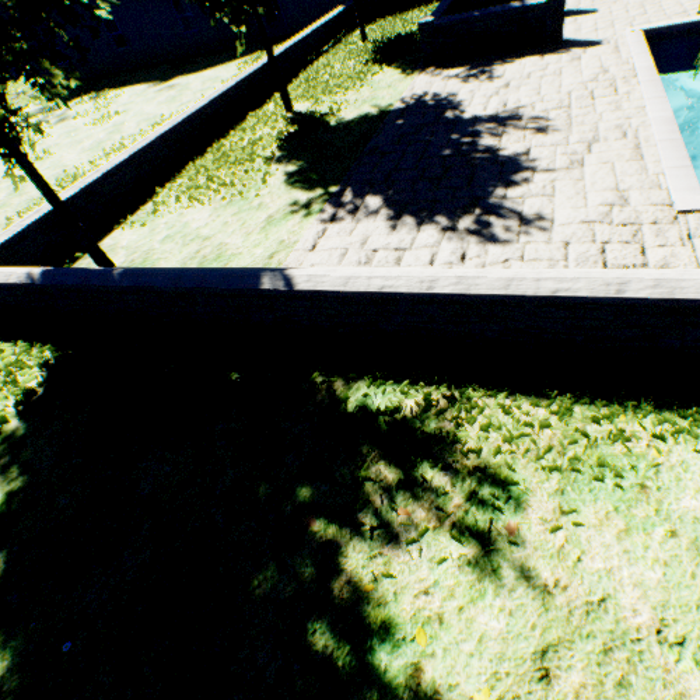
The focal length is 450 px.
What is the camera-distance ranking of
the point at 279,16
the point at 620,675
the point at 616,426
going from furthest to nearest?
the point at 279,16
the point at 616,426
the point at 620,675

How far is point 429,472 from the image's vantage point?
12.1ft

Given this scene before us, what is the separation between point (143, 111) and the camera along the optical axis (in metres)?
16.4

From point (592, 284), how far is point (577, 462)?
1.39m

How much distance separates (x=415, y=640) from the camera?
2.97 metres

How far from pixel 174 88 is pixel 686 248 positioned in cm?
1987

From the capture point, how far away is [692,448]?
10.5ft

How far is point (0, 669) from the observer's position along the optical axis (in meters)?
3.65

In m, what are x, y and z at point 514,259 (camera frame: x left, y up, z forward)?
(-1.98, 1.09, 5.16)

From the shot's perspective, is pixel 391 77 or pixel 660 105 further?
pixel 391 77

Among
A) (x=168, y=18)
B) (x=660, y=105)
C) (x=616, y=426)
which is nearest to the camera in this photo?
(x=616, y=426)

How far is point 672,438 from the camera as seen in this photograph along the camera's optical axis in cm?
330

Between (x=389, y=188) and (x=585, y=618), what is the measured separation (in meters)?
6.25

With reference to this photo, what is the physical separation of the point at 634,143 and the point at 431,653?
7031 mm

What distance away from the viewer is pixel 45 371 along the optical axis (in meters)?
6.15

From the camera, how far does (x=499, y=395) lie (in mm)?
3937

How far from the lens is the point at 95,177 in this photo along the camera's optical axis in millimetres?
9135

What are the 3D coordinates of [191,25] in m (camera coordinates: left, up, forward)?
(11.66, 23.99, 31.98)

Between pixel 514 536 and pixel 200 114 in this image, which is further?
pixel 200 114

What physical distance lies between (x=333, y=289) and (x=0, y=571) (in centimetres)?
378

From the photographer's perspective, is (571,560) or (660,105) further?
(660,105)

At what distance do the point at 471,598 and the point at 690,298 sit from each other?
2651 millimetres

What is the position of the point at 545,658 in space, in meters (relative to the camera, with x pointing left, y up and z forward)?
(-1.15, -1.79, 2.71)
